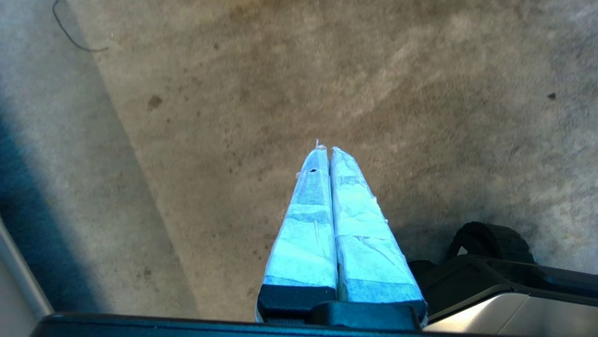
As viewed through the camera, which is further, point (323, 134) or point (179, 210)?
point (179, 210)

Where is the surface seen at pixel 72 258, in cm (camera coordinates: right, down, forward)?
(-43.9, 16.7, 58.4)

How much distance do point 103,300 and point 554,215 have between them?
0.887 meters

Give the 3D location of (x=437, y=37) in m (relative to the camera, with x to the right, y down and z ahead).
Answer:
(0.223, -0.217, 0.485)

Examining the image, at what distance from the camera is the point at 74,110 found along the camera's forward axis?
51.8cm

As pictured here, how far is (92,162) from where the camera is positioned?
53.8 centimetres

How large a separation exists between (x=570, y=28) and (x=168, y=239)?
773mm

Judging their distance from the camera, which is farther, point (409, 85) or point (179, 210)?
point (179, 210)

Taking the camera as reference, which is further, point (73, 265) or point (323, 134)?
point (73, 265)

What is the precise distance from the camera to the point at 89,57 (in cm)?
49.6

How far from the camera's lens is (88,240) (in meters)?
0.574

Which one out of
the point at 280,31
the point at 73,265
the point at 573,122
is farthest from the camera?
the point at 73,265

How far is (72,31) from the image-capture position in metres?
0.488

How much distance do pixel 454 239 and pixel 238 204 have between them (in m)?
0.399

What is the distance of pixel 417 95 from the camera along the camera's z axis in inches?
19.94

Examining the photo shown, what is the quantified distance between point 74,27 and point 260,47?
30.2 cm

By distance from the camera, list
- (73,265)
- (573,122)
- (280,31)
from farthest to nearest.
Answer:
(73,265)
(573,122)
(280,31)

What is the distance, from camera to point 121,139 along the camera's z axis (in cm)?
52.7

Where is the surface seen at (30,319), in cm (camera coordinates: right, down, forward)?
(-37.6, 20.6, 42.3)

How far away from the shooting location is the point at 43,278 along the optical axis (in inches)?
23.42

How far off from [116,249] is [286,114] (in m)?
0.416

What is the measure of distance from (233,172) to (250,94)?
13.8cm

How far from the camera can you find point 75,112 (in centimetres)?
51.8
